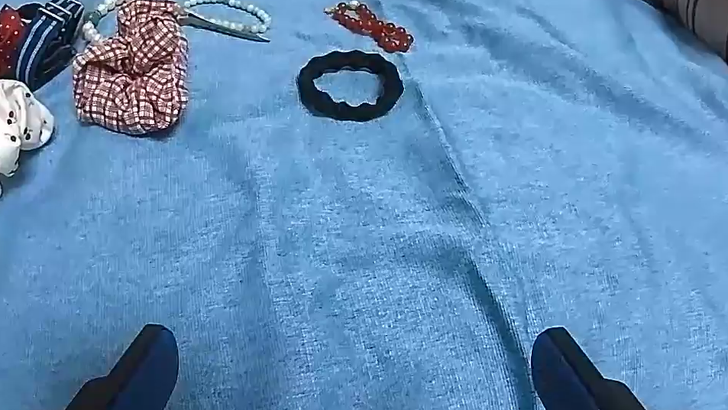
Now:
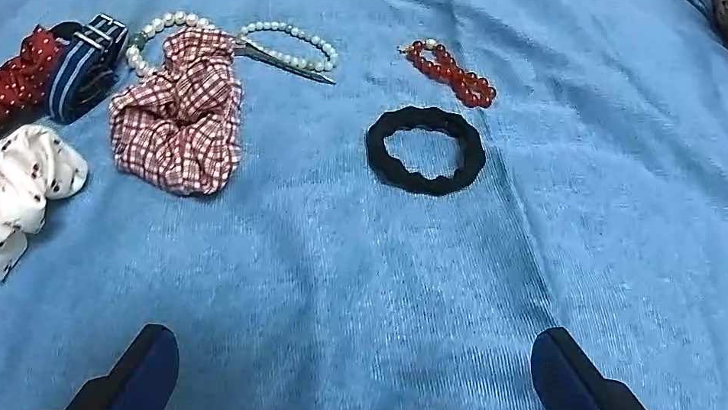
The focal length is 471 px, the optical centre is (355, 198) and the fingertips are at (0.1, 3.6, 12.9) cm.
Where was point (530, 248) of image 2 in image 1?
[448, 154]
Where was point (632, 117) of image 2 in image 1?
[542, 52]
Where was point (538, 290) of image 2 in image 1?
[457, 184]
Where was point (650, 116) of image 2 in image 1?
[560, 51]
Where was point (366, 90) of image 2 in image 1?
[298, 45]
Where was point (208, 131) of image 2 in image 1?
[160, 77]
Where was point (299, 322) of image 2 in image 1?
[247, 222]
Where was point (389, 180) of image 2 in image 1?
[319, 111]
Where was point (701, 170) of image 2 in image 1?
[612, 94]
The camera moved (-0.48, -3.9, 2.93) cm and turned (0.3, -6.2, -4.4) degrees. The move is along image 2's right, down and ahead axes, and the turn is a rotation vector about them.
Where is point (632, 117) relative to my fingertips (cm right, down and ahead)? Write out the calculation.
Same point in image 1: (542, 52)
Lens distortion: too large to triangulate
Estimated depth ≈ 25.6 cm
Right of the camera ≈ 17.4 cm
Down from the camera ≈ -5.1 cm
From the fingertips = (right, down, depth) - fingertips = (17.4, -5.1, 25.6) - (0.1, 3.6, 12.9) = (17.3, -8.7, 12.7) cm
Between the fingers? no
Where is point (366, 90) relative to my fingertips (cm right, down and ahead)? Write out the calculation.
Same point in image 1: (298, 45)
Lens distortion: too large to triangulate
Estimated depth ≈ 27.9 cm
Right of the camera = (x - centre x) × depth / focal length = (366 - 355) × 27.9 / 471 = 0.7 cm
Down from the camera = (y - centre y) × depth / focal length = (90 - 198) × 27.9 / 471 = -6.4 cm
From the fingertips = (right, down, depth) - fingertips = (0.7, -6.4, 27.9) - (0.1, 3.6, 12.9) = (0.6, -10.0, 15.0) cm
Between the fingers? no
